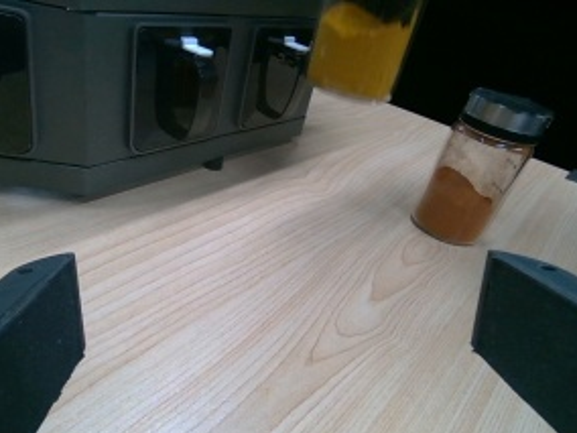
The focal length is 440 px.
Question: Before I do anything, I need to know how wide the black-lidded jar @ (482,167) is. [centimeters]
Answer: The black-lidded jar @ (482,167): about 5.4 centimeters.

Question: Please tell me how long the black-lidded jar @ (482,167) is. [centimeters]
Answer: Around 11.3 centimeters, longest side.

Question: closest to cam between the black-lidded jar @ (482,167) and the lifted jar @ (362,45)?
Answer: Going with the lifted jar.

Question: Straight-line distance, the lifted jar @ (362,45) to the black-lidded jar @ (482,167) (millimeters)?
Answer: 134 millimeters or so.

